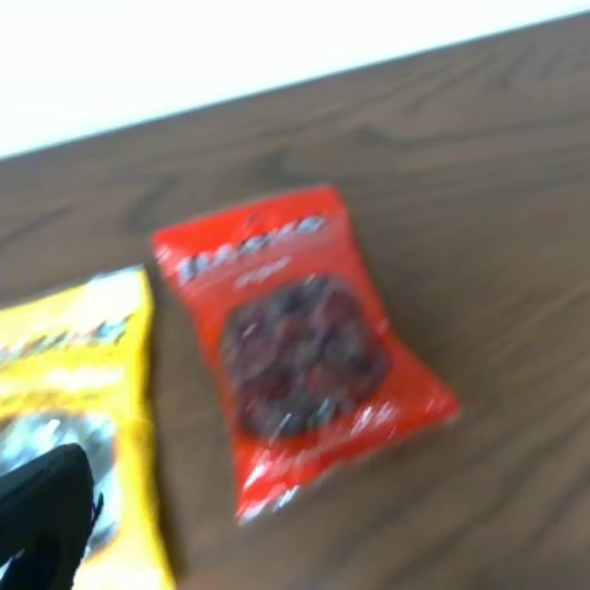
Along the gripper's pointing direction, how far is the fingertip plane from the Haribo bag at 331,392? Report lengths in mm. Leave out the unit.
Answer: 138
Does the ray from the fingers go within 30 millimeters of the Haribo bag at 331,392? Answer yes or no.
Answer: no
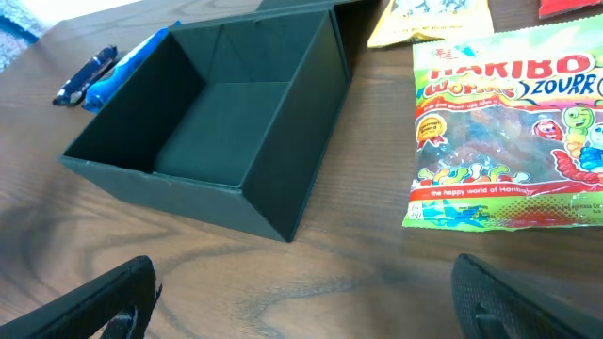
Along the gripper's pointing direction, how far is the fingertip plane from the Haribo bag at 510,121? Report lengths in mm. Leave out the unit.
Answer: 137
